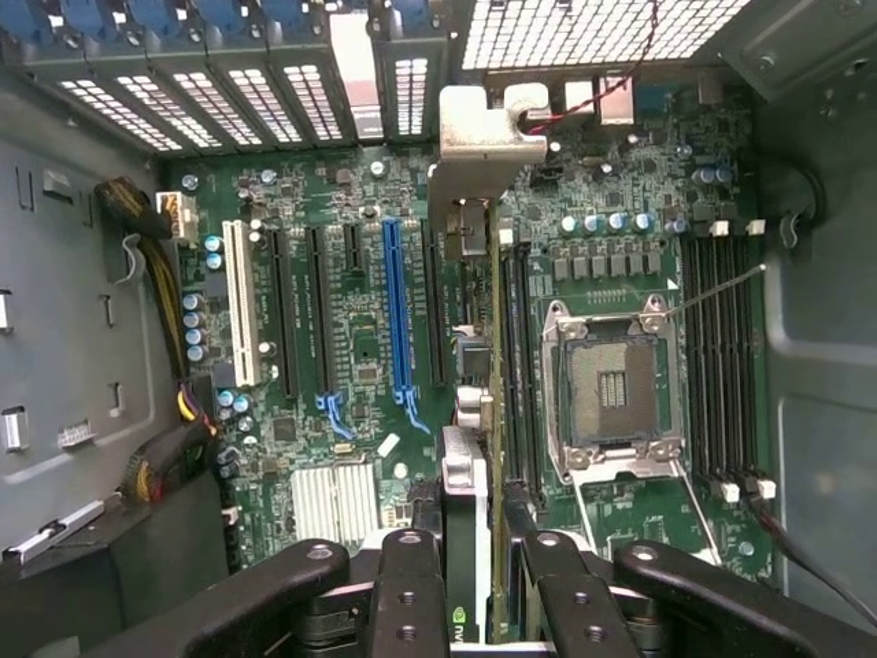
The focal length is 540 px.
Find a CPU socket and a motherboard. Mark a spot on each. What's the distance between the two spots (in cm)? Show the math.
CPU socket: at (610, 366), depth ≈ 29.9 cm
Motherboard: at (339, 336), depth ≈ 29.3 cm
Offset in the image plane ≈ 15.0 cm
Depth offset = 29.9 − 29.3 = 0.6 cm
Total distance = √(offset in the image plane² + depth offset²) = √(15.0² + 0.6²) = 15.0 cm
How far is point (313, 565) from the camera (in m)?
0.10
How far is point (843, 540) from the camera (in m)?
0.26
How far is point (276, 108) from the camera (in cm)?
23.3
